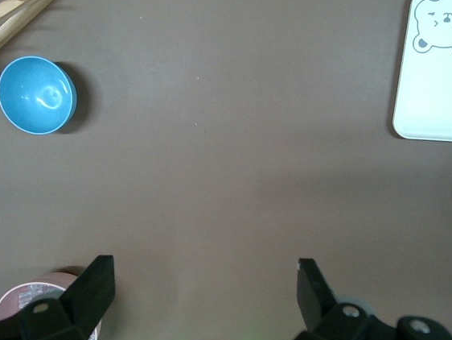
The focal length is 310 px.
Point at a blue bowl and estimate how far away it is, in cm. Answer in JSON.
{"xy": [36, 91], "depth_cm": 56.9}
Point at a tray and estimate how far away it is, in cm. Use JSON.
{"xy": [438, 91], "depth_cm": 56.6}
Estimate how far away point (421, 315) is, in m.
0.65
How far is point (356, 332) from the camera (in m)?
0.09
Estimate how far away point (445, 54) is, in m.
0.56
